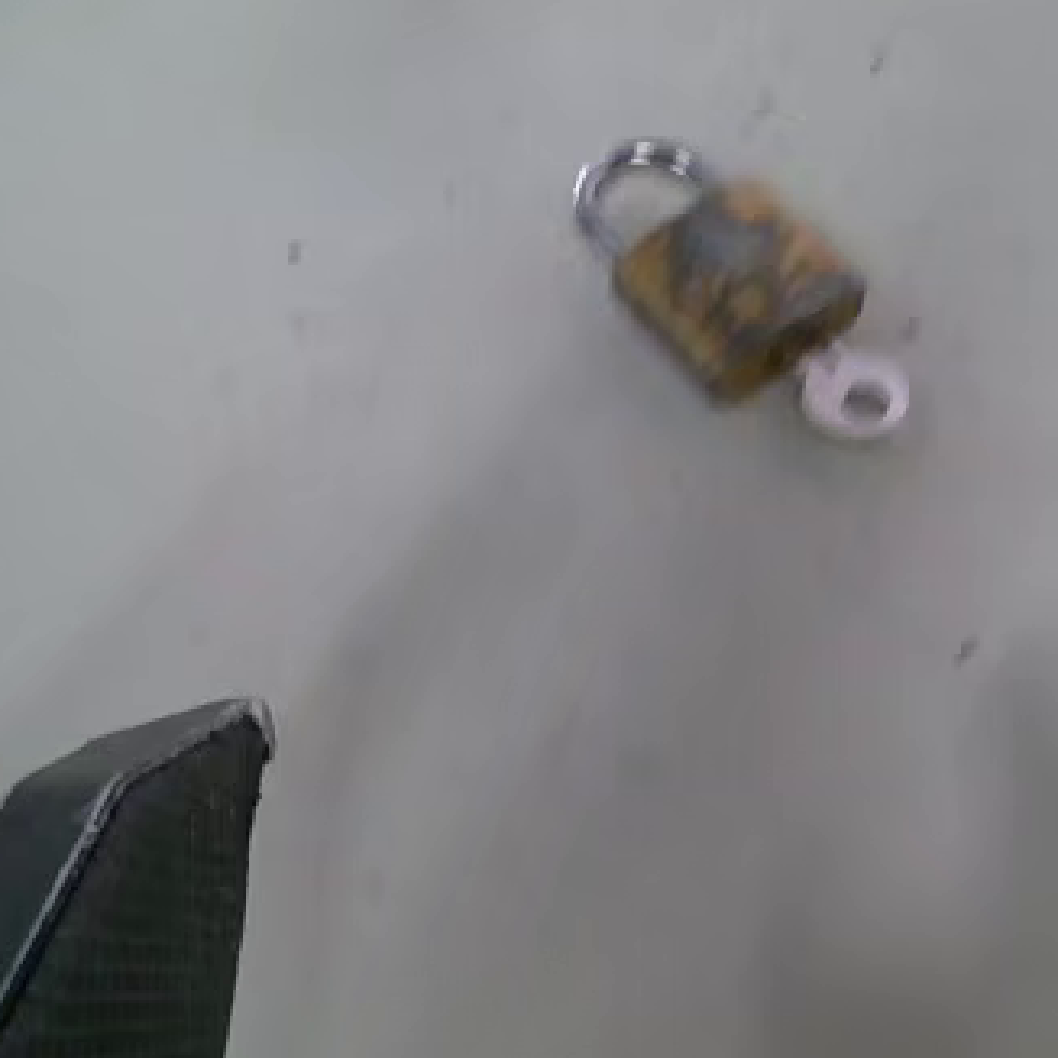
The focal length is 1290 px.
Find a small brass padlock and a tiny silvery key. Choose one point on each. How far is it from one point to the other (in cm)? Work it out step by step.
Small brass padlock: pixel (736, 289), depth: about 15.1 cm
Tiny silvery key: pixel (855, 396), depth: about 14.8 cm
Difference across the image: about 1.9 cm
Depth difference = 15.1 - 14.8 = 0.3 cm
Total distance = sqrt(difference across the image^2 + depth difference^2) = sqrt(1.9^2 + 0.3^2) = 1.9 cm
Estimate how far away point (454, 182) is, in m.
0.17
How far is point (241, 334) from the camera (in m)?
0.16
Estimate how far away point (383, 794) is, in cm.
13.4
